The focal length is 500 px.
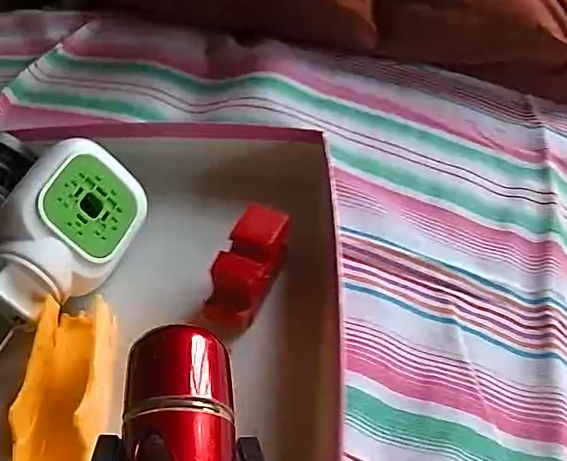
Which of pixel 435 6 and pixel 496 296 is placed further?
pixel 435 6

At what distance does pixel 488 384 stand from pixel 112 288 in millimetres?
163

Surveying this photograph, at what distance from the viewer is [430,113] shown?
314mm

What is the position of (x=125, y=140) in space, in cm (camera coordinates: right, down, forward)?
(-7.5, -4.6, 23.5)

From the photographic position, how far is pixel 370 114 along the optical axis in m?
0.304

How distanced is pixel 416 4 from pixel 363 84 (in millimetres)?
80

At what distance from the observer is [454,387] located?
18.6 cm

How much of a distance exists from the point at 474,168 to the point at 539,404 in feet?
0.473

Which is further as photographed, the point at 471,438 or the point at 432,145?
the point at 432,145

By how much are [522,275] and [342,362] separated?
0.134m

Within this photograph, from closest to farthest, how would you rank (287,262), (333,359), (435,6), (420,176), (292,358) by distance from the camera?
(333,359) < (292,358) < (287,262) < (420,176) < (435,6)

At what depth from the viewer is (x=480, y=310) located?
0.217 m

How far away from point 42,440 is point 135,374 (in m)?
0.060

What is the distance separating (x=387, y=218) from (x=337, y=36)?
6.29 inches

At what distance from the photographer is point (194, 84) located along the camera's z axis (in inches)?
12.78

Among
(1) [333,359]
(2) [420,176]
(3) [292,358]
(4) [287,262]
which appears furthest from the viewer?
(2) [420,176]

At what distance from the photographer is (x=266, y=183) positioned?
23.9cm

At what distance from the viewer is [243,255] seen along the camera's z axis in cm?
18.2

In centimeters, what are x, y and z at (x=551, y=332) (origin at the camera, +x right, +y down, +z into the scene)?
(12.6, 4.0, 20.6)

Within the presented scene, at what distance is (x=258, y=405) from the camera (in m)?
0.169

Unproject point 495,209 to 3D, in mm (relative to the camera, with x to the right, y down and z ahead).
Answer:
(119, -15, 263)

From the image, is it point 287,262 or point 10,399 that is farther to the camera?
point 287,262

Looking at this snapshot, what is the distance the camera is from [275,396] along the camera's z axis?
0.173 metres
